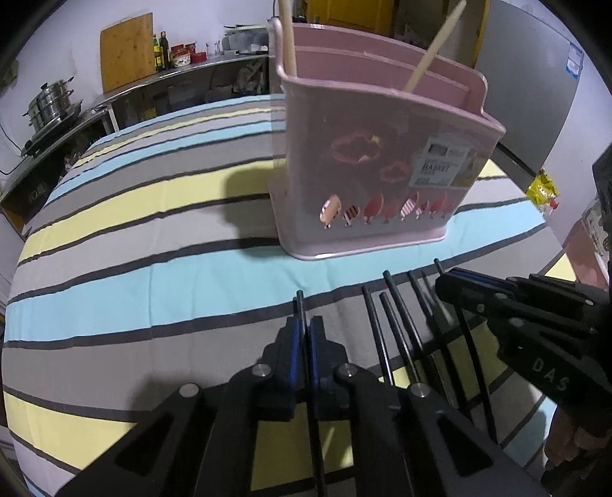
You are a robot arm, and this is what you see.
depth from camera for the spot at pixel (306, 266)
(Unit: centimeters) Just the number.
15.0
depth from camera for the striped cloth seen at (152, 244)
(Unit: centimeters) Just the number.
15.0
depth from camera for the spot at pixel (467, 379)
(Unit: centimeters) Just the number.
11.1
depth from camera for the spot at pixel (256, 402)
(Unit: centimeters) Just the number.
6.7
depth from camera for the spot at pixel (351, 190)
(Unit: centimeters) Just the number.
11.9
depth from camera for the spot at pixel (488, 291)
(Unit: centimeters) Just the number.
9.9
